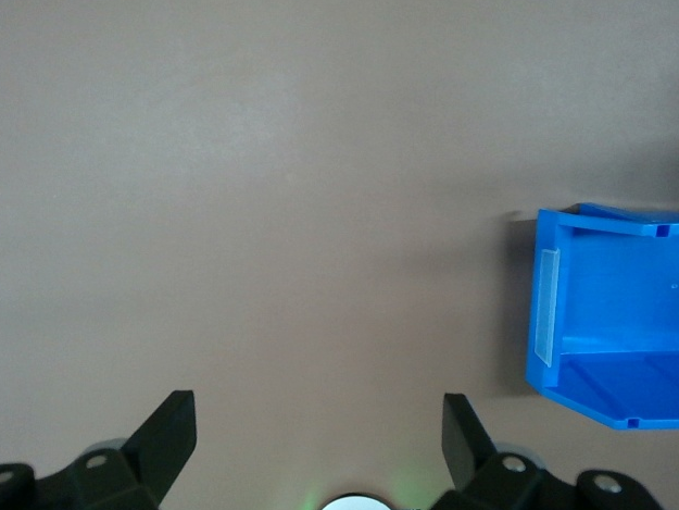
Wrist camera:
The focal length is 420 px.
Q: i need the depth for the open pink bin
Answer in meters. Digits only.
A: No open pink bin visible.
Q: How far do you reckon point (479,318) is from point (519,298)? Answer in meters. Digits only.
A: 0.06
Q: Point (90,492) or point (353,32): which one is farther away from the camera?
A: point (353,32)
